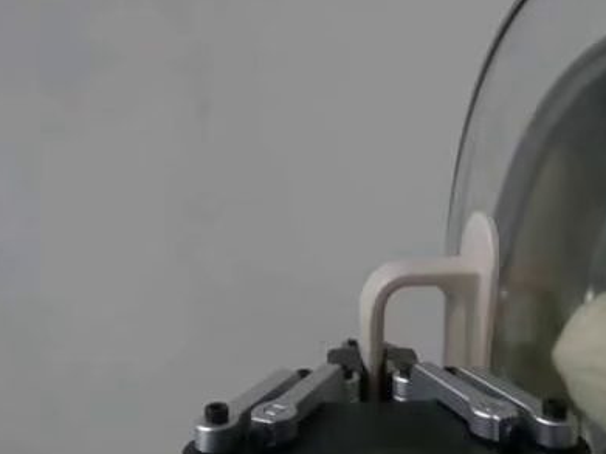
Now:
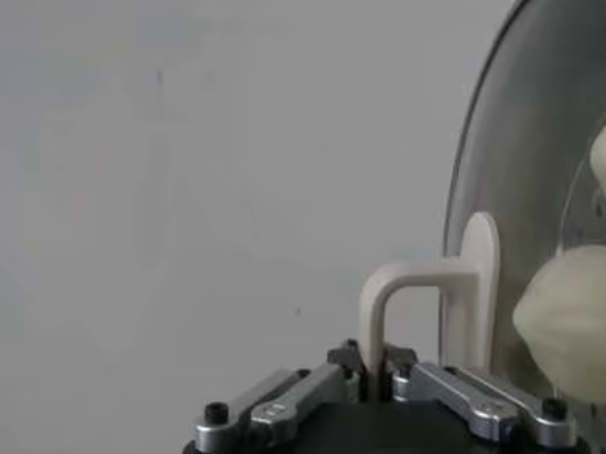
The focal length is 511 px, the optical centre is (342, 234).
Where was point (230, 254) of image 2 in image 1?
[261, 280]
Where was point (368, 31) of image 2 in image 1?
[403, 73]
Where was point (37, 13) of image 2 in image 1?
[92, 44]
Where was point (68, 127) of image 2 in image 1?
[113, 152]
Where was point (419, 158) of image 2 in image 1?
[447, 195]
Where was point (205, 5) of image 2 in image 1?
[250, 43]
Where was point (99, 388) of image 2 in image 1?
[126, 405]
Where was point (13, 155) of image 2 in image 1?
[58, 176]
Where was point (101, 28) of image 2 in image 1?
[151, 61]
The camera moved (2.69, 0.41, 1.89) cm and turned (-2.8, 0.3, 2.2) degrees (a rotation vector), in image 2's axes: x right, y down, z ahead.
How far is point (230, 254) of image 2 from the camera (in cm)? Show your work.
In image 1: (261, 280)
Lens distortion: small
Corrected for the turn = (261, 280) rotated by (2.8, -0.3, -2.2) degrees = (260, 258)
Shift in x = 260 − 230 = 30 px
Pixels from centre = 260 − 342 = -82 px
Depth = (focal length × move right − pixels from centre × move ahead) ÷ shift = (511 × 2.69 − (-82) × 1.89) ÷ 30 = (1374.59 − (-154.98)) ÷ 30 = 1529.57 ÷ 30 = 51.0 cm
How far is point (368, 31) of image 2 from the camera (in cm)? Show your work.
In image 1: (403, 73)
Lens distortion: small
Corrected for the turn = (403, 73) rotated by (2.8, -0.3, -2.2) degrees = (394, 43)
Shift in x = 394 − 368 = 26 px
Pixels from centre = 394 − 342 = 52 px
Depth = (focal length × move right − pixels from centre × move ahead) ÷ shift = (511 × 2.69 − 52 × 1.89) ÷ 26 = (1374.59 − 98.28) ÷ 26 = 1276.31 ÷ 26 = 49.1 cm
